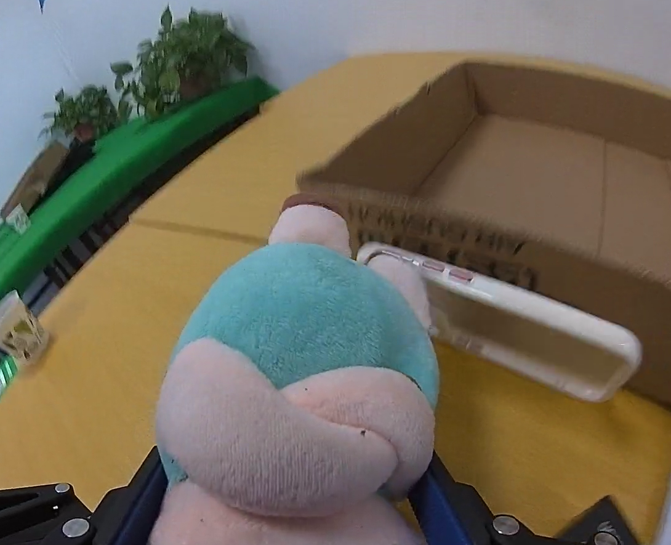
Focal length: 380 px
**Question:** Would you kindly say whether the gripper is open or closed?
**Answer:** Partly open, around a plush toy.

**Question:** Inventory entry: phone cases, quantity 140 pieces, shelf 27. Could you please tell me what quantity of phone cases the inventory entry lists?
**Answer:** The entry lists 140 pieces.

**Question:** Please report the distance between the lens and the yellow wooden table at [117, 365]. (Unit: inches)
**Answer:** 12.1 inches

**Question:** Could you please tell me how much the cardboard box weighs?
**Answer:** Sorry, the photo can't show that.

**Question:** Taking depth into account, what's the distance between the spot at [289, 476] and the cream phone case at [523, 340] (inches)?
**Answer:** 5.4 inches

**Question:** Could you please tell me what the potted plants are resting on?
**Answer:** The potted plants are on a green surface.

